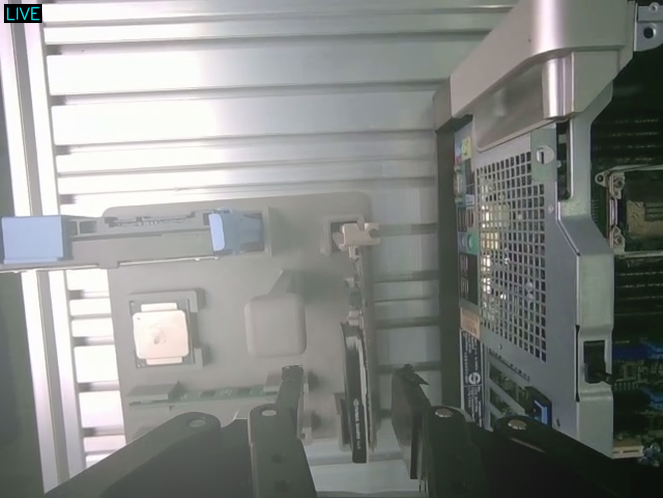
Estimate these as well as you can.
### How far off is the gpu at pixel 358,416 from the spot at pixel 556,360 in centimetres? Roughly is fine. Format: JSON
{"result_cm": 13}

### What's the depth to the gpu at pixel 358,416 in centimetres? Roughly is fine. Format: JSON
{"result_cm": 27}

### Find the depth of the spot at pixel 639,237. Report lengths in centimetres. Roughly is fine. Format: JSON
{"result_cm": 33}

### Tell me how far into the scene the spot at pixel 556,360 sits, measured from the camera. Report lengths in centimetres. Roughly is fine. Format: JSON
{"result_cm": 20}

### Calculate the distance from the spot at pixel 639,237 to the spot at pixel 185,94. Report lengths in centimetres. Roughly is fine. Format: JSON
{"result_cm": 39}

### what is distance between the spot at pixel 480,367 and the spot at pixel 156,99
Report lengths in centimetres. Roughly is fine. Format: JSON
{"result_cm": 35}

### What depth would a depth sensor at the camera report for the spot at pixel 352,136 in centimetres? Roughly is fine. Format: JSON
{"result_cm": 34}

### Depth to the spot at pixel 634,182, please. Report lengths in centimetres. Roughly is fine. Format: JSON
{"result_cm": 33}

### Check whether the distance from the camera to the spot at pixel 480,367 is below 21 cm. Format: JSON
{"result": false}

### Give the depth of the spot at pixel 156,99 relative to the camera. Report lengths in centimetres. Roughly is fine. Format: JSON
{"result_cm": 33}

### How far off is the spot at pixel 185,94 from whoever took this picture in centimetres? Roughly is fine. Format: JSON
{"result_cm": 33}

